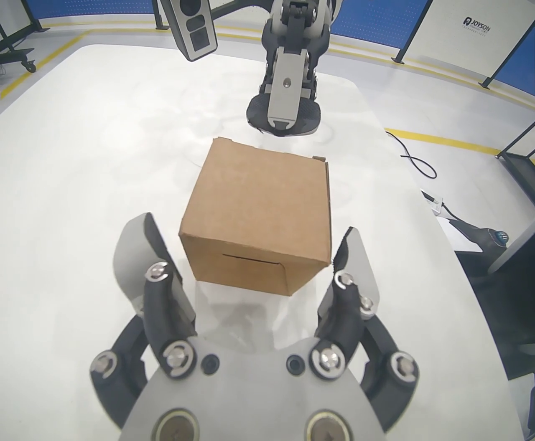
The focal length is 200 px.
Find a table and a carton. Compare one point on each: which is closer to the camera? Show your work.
Table: at (83, 125), depth ≈ 24.5 cm
Carton: at (260, 208), depth ≈ 10.8 cm
Comparison: 10.8 < 24.5
Closer to the camera: carton
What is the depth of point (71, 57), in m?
0.342
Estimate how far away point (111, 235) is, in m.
0.175
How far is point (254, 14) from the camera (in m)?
2.094
